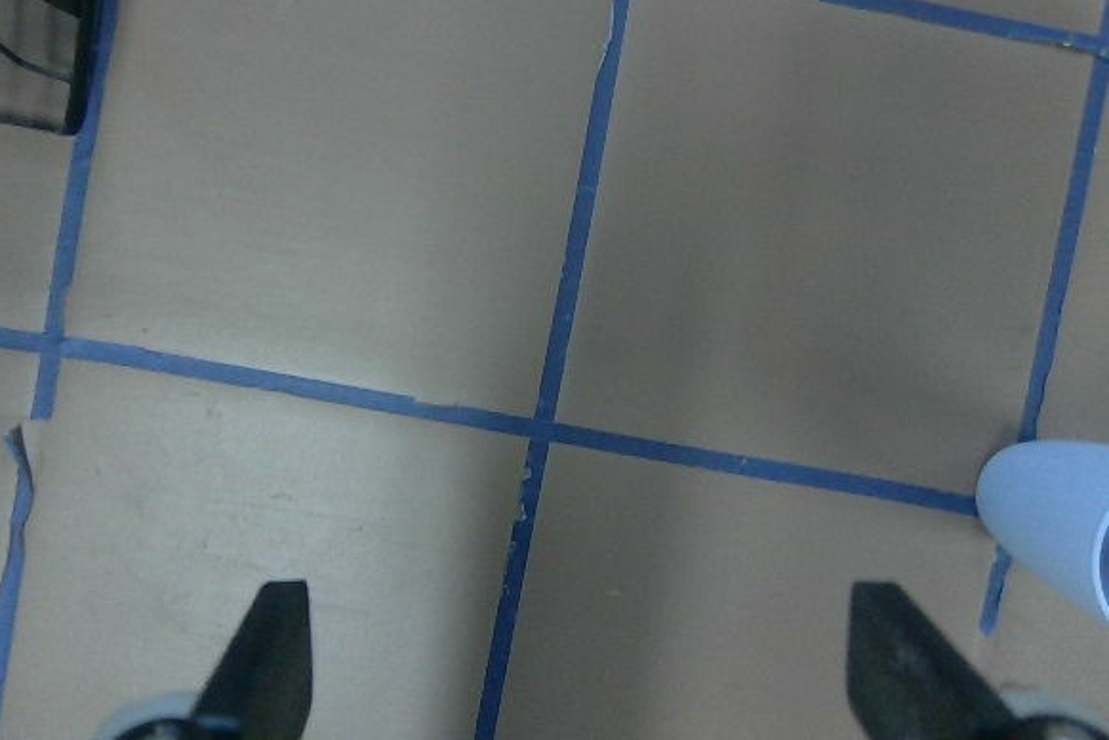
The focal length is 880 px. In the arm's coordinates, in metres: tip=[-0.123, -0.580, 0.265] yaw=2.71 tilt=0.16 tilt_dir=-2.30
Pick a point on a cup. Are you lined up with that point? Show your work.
Cup: at (1043, 491)
Going straight down, the gripper lands at: (510, 422)
Offset right in the image ~ 0.230 m
Offset up in the image ~ -0.029 m
Image right, in the arm's axes = (cos(yaw), sin(yaw)) = (cos(2.71), sin(2.71)) = (-0.908, 0.418)
Image up, in the arm's axes = (-sin(yaw), cos(yaw)) = (-0.418, -0.908)
Move = offset right * image right + offset up * image up = 0.230 * (-0.908, 0.418) + (-0.029) * (-0.418, -0.908) = (-0.197, 0.122) m
Goal = tip + move = (-0.123, -0.580) + (-0.197, 0.122) = (-0.320, -0.458) m
Length of the move = sqrt((-0.197)**2 + 0.122**2) = 0.232 m
Lined up (within 0.02 m)? 0.232 >= 0.02, so no
